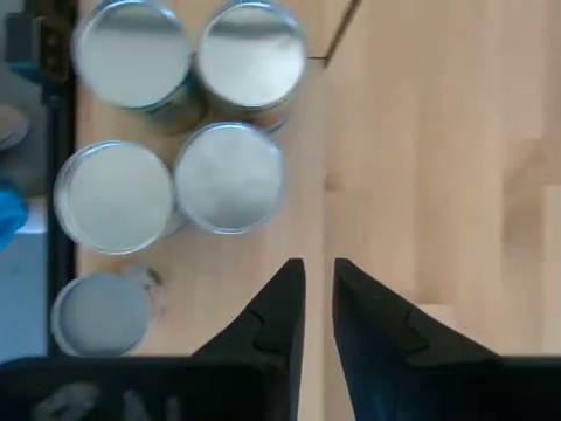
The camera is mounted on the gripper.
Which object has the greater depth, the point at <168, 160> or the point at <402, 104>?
The point at <402, 104>

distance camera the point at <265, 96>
9.3 inches

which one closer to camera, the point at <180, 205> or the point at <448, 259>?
The point at <180, 205>

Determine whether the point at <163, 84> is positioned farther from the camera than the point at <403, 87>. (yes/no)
No

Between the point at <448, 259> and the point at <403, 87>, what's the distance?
7.1 inches

